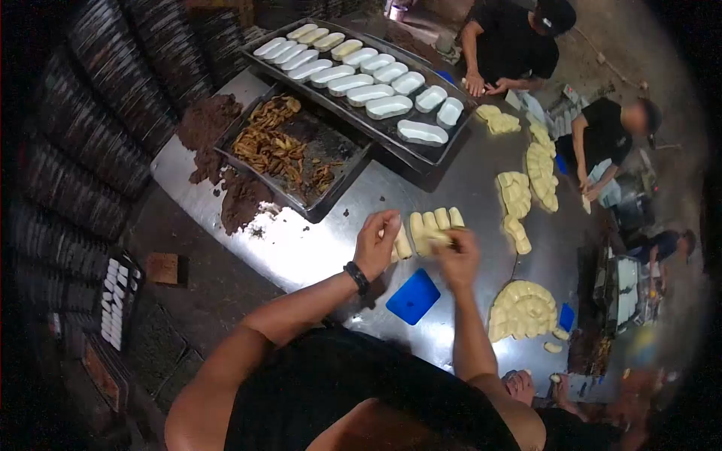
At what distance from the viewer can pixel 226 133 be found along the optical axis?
1.752 feet

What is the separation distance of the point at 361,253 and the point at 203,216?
1.464 feet

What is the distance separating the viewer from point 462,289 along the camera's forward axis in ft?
1.194

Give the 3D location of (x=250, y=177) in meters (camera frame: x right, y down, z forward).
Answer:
(-0.293, -0.112, 0.535)

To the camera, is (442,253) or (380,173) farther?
(380,173)

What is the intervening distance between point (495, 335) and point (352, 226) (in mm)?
507

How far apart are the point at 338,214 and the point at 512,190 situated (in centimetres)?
57.6

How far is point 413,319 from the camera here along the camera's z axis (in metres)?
0.514

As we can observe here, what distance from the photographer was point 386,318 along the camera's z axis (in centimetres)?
51.0

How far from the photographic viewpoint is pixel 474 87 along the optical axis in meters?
0.802

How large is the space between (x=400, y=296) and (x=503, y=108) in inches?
34.14

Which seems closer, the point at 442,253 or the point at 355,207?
the point at 442,253

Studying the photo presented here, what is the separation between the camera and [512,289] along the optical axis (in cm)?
57.2

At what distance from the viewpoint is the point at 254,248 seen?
51.1cm

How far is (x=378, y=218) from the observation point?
39.3cm

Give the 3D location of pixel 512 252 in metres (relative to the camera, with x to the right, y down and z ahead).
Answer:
(0.473, 0.099, 0.628)

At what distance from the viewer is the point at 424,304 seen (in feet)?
1.725

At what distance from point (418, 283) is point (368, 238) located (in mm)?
242

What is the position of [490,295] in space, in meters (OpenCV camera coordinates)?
(0.359, 0.213, 0.572)

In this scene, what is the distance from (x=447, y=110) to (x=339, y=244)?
1.721 ft
